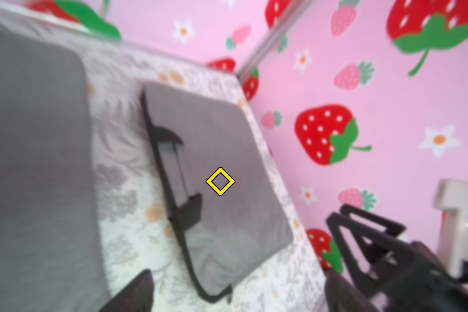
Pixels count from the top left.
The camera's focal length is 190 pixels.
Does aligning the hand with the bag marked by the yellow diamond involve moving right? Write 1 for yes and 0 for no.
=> 0
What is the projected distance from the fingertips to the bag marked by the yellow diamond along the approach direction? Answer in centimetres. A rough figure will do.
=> 28cm.
